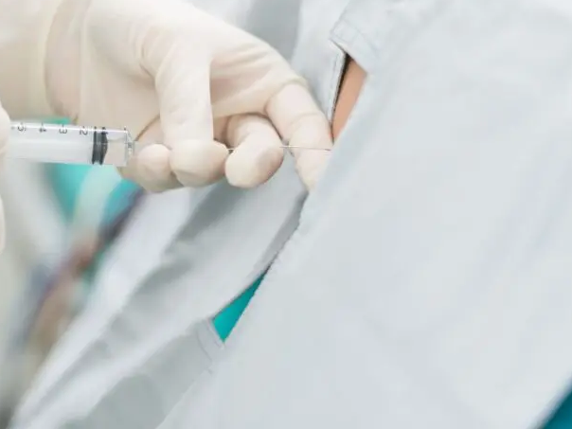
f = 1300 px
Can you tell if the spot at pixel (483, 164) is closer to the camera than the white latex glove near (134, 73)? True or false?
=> True.
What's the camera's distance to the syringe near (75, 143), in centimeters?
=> Roughly 57.5cm.
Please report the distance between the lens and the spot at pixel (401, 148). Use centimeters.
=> Roughly 48.0cm.
